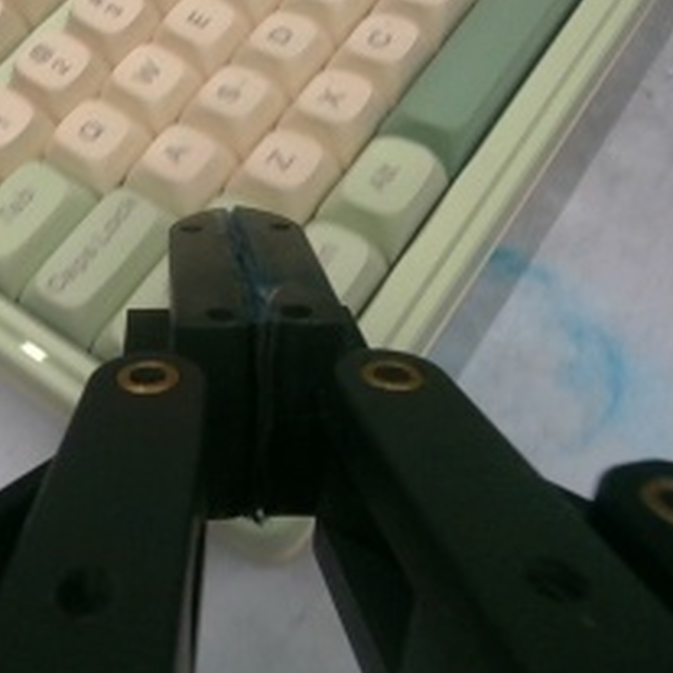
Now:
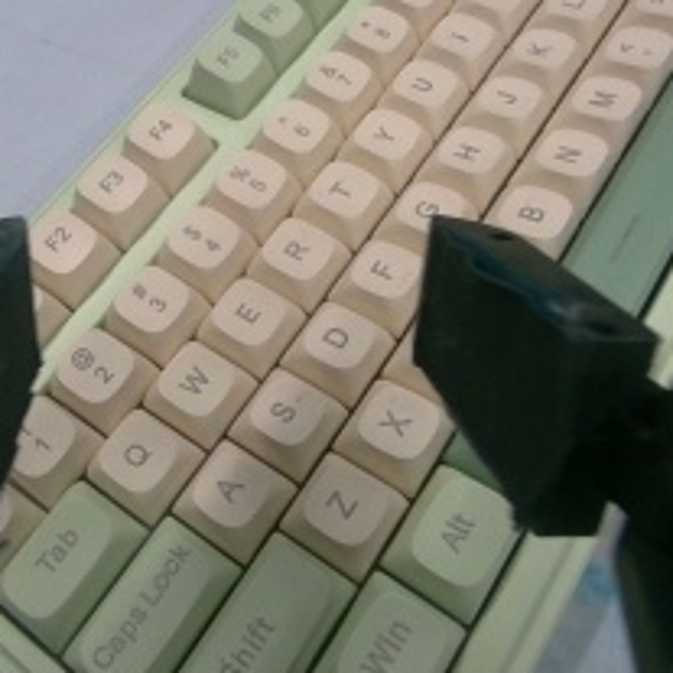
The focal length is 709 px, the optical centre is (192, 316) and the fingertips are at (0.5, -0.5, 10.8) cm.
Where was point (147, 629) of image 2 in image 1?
[97, 263]
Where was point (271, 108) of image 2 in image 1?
out of view
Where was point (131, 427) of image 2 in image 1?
[81, 115]
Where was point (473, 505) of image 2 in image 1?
[398, 156]
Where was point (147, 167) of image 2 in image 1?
out of view
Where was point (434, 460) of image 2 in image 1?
[366, 133]
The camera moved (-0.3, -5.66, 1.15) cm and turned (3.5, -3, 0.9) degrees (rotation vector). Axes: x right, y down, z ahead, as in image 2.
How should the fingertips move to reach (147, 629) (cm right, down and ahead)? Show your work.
In image 1: (97, 263)
Lens distortion: small
With the camera's turn undone = (97, 263) rotated by (-3.5, 3, -0.9) degrees = (134, 308)
Disparity in y = 308 - 629 = -321 px
Pixels from centre = 308 - 316 = -8 px
Depth = (focal length · move down - pixels from centre · move ahead) / disparity = (709 · (-5.66) - (-8) · 1.15) / (-321) = (-4012.94 - (-9.2)) / (-321) = -4003.74 / (-321) = 12.5 cm
Right of the camera = (x - centre x) · depth / focal length = (147 - 192) · 12.5 / 709 = -0.8 cm
Down from the camera = (y - centre y) · depth / focal length = (629 - 316) · 12.5 / 709 = 5.5 cm
From the fingertips = (right, down, depth) - fingertips = (-0.8, 5.5, 12.5) - (0.5, -0.5, 10.8) = (-1.3, 6.0, 1.7) cm
Is that point where the fingertips would close? no
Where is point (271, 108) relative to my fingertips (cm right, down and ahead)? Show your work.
In image 1: out of view, so can't triangulate
Depth ≈ 18.2 cm
Right of the camera = (x - centre x) · depth / focal length = (271 - 192) · 18.2 / 709 = 2.0 cm
Down from the camera = (y - centre y) · depth / focal length = (108 - 316) · 18.2 / 709 = -5.3 cm
From the fingertips = (right, down, depth) - fingertips = (2.0, -5.3, 18.2) - (0.5, -0.5, 10.8) = (1.5, -4.8, 7.4) cm
Is that point where the fingertips would close? no
